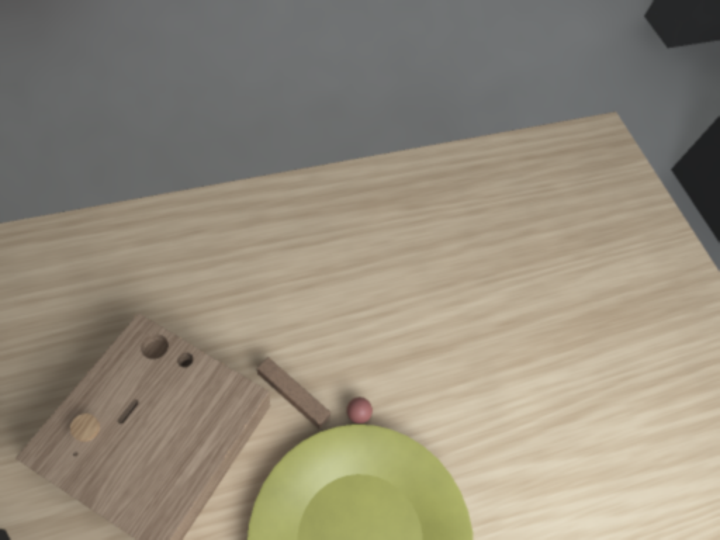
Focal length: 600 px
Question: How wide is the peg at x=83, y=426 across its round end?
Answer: 22mm

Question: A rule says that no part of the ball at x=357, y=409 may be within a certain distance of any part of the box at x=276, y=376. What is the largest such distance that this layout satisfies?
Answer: 16mm

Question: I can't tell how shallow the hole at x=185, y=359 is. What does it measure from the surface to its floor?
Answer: 19mm

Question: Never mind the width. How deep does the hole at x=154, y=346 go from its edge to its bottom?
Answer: 15mm

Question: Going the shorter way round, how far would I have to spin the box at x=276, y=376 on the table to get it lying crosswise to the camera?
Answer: 40°

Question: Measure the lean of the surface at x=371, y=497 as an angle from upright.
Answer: 90°

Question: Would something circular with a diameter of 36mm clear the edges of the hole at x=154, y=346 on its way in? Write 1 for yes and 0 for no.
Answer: 0

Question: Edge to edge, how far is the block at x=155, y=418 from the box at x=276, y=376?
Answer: 15mm

